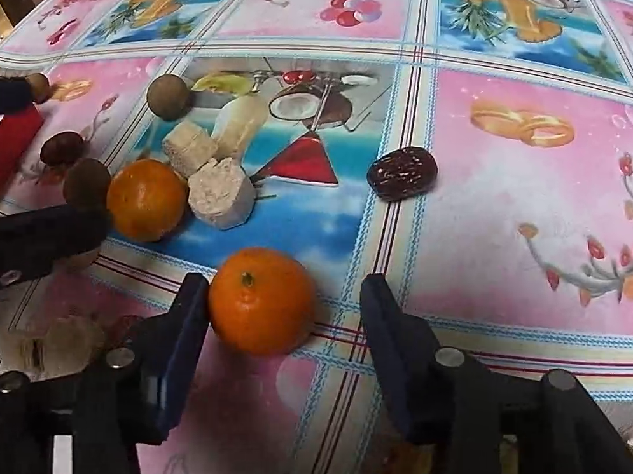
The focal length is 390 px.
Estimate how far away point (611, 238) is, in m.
0.115
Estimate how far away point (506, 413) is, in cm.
6.1
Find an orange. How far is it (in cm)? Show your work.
Position in the image: (263, 297)
Endpoints: (208, 301), (315, 301)
Span in the image = 315 - 208 = 107 px
Physical span ~ 3.1 cm
Distance from the camera = focal length * physical span / span in the image = 390 * 3.1 / 107 = 11.3 cm
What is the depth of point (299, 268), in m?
0.114
